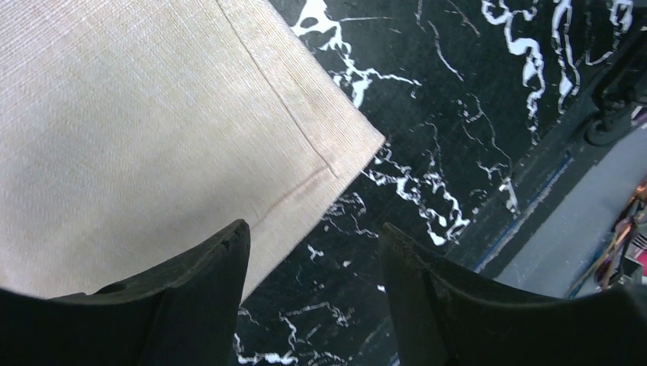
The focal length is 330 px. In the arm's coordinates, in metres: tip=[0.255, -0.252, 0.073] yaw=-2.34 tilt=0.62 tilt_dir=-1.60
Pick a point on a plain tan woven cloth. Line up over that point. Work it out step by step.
Plain tan woven cloth: pixel (182, 127)
Spot straight below the gripper: (272, 182)
Gap right in the image ≈ -0.043 m
Gap up in the image ≈ 0.038 m
Image right, in the arm's axes = (cos(yaw), sin(yaw)) = (cos(-2.34), sin(-2.34)) = (-0.696, -0.718)
Image up, in the arm's axes = (-sin(yaw), cos(yaw)) = (0.718, -0.696)
Move = gap right × image right + gap up × image up = -0.043 × (-0.696, -0.718) + 0.038 × (0.718, -0.696) = (0.057, 0.004) m
Target = tip + move = (0.255, -0.252) + (0.057, 0.004) = (0.312, -0.248) m
Length of the move = √(0.057² + 0.004²) = 0.057 m
Lined up already (within 0.02 m)? 0.057 ≥ 0.02, so no
